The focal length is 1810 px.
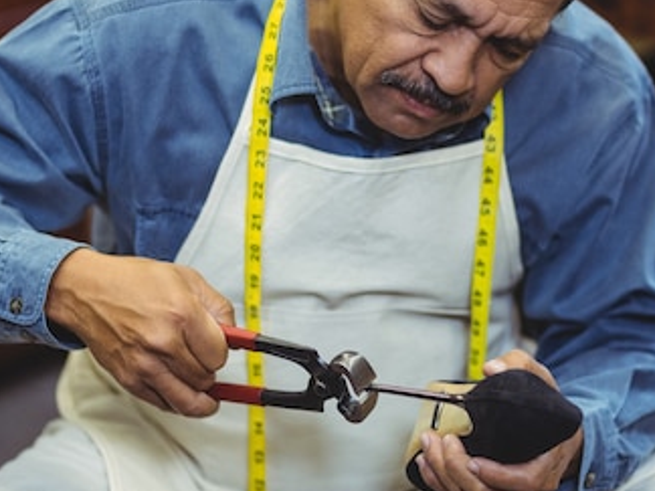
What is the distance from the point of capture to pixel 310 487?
1.91 metres

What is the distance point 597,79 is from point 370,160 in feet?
0.87

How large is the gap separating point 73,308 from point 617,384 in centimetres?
58

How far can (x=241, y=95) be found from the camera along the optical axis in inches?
72.2

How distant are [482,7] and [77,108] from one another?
1.41 ft

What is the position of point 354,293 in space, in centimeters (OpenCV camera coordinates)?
(3, 5, 188)

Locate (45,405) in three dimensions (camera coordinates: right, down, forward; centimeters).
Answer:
(-53, 30, 344)

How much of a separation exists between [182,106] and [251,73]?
0.08m

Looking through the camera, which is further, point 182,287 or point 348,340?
point 348,340

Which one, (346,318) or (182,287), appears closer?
(182,287)

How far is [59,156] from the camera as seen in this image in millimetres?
1808

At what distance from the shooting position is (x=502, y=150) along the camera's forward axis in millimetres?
1895

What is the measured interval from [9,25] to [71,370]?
141 centimetres

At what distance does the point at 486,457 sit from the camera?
168 centimetres

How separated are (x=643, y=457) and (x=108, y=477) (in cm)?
54

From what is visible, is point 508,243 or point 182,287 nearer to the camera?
point 182,287

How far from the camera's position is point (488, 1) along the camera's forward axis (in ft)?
5.37

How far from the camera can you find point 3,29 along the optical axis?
10.7 ft

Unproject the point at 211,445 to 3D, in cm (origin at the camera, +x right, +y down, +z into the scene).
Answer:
(-12, 21, 190)

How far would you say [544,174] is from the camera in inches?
74.8

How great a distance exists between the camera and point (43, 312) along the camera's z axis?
163 centimetres
